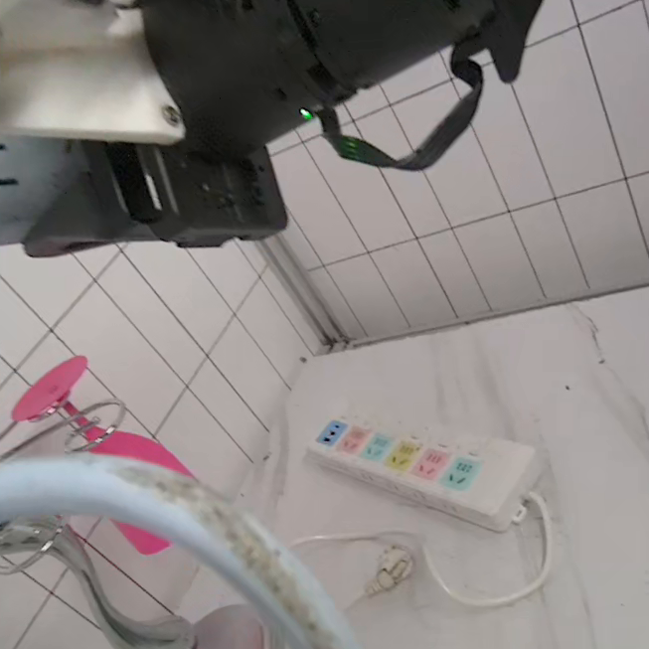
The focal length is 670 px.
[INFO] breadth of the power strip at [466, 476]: 75 mm
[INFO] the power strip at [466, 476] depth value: 629 mm
